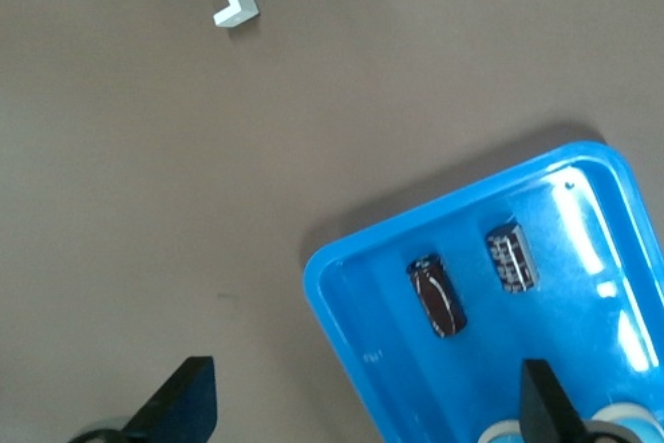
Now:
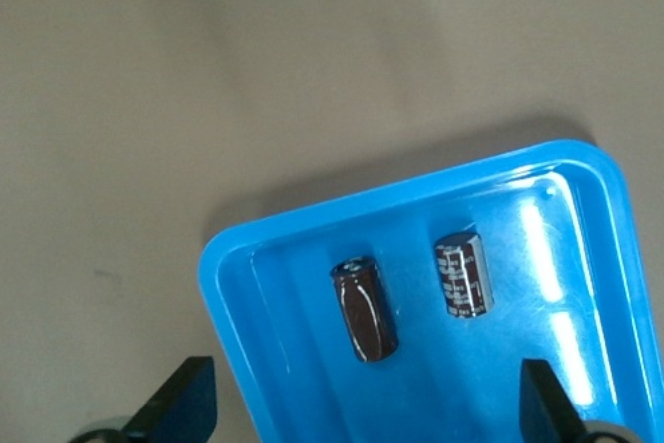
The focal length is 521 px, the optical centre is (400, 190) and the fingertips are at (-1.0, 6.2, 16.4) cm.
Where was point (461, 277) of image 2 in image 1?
[511, 260]
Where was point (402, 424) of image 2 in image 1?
[479, 385]
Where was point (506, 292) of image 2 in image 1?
[548, 267]
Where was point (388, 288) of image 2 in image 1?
[453, 277]
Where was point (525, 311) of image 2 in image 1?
[566, 281]
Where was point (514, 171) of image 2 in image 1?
[541, 171]
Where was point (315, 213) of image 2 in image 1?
[389, 226]
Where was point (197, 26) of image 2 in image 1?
[275, 93]
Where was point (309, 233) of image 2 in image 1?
[385, 242]
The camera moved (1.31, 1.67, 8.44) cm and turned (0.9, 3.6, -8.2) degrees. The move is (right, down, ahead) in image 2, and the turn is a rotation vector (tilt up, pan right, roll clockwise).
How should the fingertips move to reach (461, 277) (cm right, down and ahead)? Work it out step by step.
Same point in image 1: (511, 260)
Lens distortion: small
Without the rotation = (511, 260) rotated by (-0.9, -3.6, 8.2) degrees = (466, 280)
Parallax in x = 466 − 461 = 5 px, too small to triangulate
Estimated depth ≈ 31.1 cm
Right of the camera = (x − centre x) × depth / focal length = (461 − 400) × 31.1 / 521 = 3.6 cm
Down from the camera = (y − centre y) × depth / focal length = (277 − 190) × 31.1 / 521 = 5.2 cm
Offset = (right, down, depth) − fingertips = (3.6, 5.2, 31.1) − (-1.0, 6.2, 16.4) = (4.6, -1.0, 14.7) cm
Between the fingers? no
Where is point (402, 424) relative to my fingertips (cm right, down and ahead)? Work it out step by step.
Same point in image 1: (479, 385)
Lens distortion: small
Without the rotation = (479, 385) rotated by (-0.9, -3.6, 8.2) degrees = (417, 400)
Parallax in y = 400 − 424 = -24 px
Pixels from centre = 400 − 190 = 210 px
Depth = (focal length × move down − pixels from centre × move ahead) / parallax = (521 × 1.67 − 210 × 8.44) / (-24) = (870.07 − 1772.4) / (-24) = -902.33 / (-24) = 37.6 cm
Right of the camera ≈ 0.1 cm
Down from the camera ≈ 17.0 cm
Offset = (right, down, depth) − fingertips = (0.1, 17.0, 37.6) − (-1.0, 6.2, 16.4) = (1.1, 10.8, 21.2) cm
Between the fingers? no
